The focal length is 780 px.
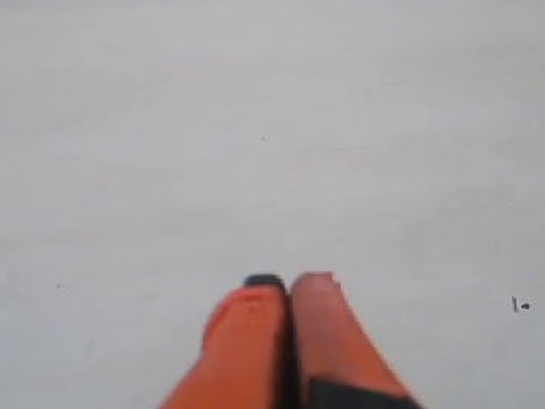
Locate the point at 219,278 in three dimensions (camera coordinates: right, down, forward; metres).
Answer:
(-0.025, 0.035, 0.378)

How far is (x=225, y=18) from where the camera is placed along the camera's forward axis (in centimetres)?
59.3

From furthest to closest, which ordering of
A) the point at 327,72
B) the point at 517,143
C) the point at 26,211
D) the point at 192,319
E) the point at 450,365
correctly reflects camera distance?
1. the point at 327,72
2. the point at 517,143
3. the point at 26,211
4. the point at 192,319
5. the point at 450,365

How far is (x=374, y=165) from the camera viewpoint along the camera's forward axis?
1.456ft

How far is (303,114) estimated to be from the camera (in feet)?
1.59

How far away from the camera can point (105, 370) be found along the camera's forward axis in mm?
339

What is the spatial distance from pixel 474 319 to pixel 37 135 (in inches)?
10.89

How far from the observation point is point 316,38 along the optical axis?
0.56 metres

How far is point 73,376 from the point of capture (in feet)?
1.10

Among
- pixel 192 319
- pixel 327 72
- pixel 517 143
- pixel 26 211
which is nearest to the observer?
pixel 192 319

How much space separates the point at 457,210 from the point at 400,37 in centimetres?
19.9

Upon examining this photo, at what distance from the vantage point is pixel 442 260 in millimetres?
384

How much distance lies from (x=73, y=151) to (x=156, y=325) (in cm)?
14.9

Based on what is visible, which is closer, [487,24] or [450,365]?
[450,365]

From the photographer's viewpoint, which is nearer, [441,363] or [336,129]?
[441,363]

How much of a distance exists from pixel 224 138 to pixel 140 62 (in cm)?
11.4

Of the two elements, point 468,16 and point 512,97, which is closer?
point 512,97

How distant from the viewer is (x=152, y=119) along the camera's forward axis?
0.48 m

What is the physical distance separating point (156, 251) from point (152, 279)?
20mm

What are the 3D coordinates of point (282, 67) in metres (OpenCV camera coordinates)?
(0.007, -0.095, 0.533)

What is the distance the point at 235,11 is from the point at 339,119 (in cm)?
17.2

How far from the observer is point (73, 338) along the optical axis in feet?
1.16

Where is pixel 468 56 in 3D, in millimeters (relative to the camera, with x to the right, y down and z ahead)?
(138, -104, 541)
